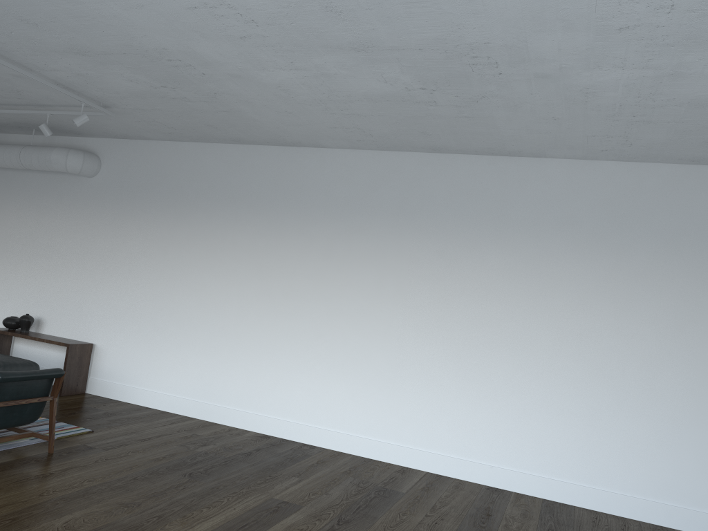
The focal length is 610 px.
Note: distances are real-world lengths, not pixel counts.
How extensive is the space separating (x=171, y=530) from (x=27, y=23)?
3.65 metres

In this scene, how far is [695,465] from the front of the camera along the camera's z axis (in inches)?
210

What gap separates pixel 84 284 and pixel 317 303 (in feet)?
10.6

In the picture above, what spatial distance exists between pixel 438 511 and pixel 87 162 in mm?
5904

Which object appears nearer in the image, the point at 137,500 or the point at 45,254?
the point at 137,500

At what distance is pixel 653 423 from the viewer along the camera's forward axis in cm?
547

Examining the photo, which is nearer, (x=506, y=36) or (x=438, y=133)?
(x=506, y=36)

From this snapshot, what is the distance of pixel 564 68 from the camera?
12.8 feet

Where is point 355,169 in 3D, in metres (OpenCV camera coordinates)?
(0.01, -1.05, 6.70)

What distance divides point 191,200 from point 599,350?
4.81 meters

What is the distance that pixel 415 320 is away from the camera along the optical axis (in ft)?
20.7

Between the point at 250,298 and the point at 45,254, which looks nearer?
the point at 250,298

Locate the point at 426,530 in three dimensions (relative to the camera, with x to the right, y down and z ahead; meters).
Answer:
(0.52, 1.92, 4.44)

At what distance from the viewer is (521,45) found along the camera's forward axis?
12.1 feet

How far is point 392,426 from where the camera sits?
247 inches

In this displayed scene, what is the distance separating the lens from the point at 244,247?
7061 mm

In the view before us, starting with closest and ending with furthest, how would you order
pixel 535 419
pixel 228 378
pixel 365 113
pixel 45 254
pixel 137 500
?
pixel 137 500
pixel 365 113
pixel 535 419
pixel 228 378
pixel 45 254

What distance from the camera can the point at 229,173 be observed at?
723cm

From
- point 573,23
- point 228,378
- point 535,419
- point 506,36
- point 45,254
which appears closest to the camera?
point 573,23

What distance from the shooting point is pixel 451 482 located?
5805 millimetres

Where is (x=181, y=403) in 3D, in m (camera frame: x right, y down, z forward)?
(-2.00, 1.60, 7.11)

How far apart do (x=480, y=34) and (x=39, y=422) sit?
524 cm

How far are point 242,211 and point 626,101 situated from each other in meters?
4.30
